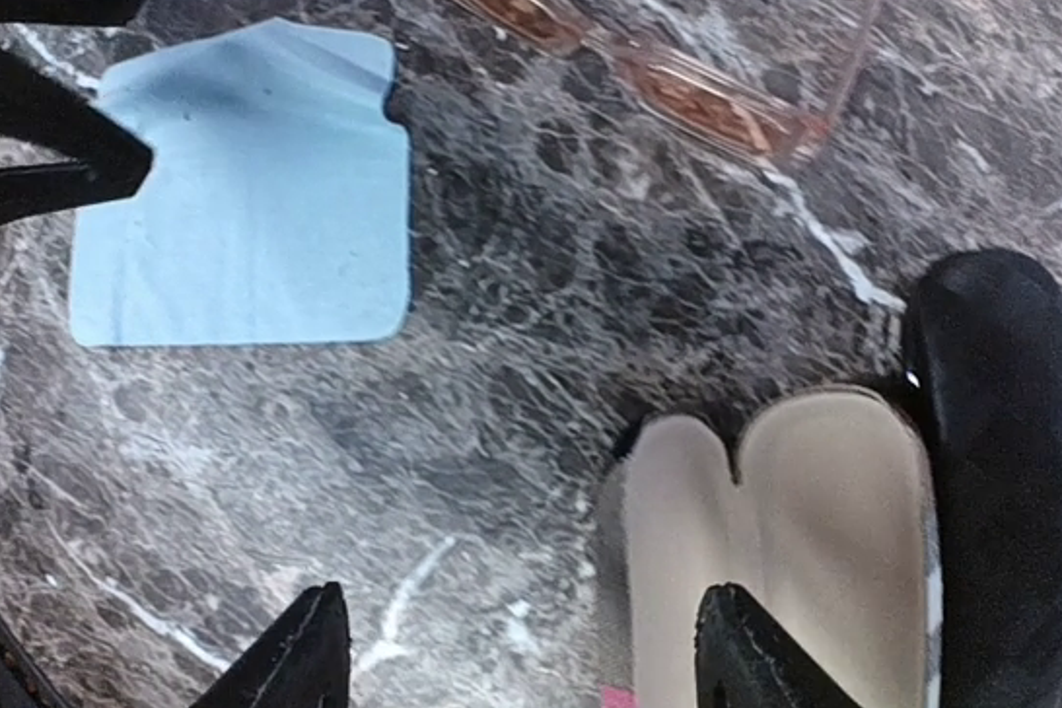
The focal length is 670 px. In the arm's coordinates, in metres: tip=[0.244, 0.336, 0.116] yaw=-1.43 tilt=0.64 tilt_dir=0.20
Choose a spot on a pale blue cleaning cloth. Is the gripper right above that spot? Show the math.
Pale blue cleaning cloth: pixel (263, 232)
Going straight down, the gripper lands at: (539, 516)
Error right in the picture ≈ -0.094 m
Error up in the picture ≈ 0.092 m
Picture right, in the arm's axes = (cos(yaw), sin(yaw)) = (cos(-1.43), sin(-1.43)) = (0.140, -0.990)
Picture up, in the arm's axes = (-sin(yaw), cos(yaw)) = (0.990, 0.140)
Move = error right · picture right + error up · picture up = -0.094 · (0.140, -0.990) + 0.092 · (0.990, 0.140) = (0.078, 0.106) m
New position = tip + move = (0.244, 0.336) + (0.078, 0.106) = (0.322, 0.442) m
Length of the move = √(0.078² + 0.106²) = 0.132 m
Lined up (within 0.02 m)? 0.132 ≥ 0.02, so no
